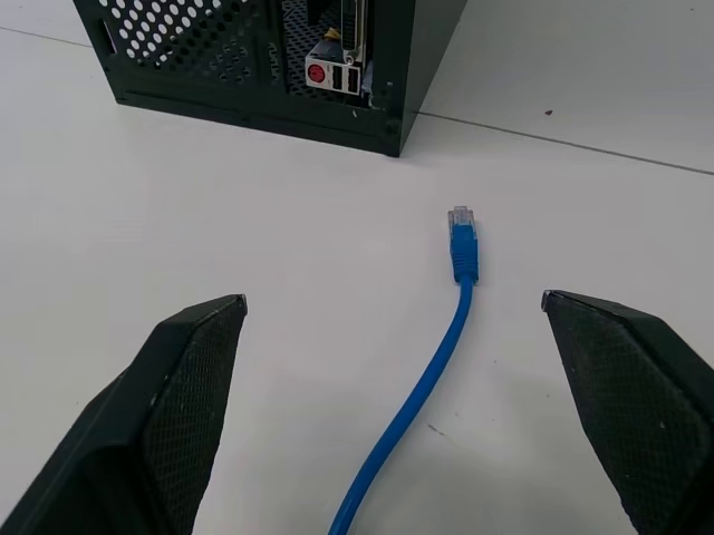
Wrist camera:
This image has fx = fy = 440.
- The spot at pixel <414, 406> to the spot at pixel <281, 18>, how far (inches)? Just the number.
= 7
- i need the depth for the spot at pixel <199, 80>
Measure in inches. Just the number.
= 10
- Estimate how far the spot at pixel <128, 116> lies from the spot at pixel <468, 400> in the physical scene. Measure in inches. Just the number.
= 10
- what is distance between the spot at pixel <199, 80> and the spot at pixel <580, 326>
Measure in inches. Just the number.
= 10
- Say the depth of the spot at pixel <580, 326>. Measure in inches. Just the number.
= 3
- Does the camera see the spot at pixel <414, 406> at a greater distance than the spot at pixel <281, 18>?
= no
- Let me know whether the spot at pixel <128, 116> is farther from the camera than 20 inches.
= no
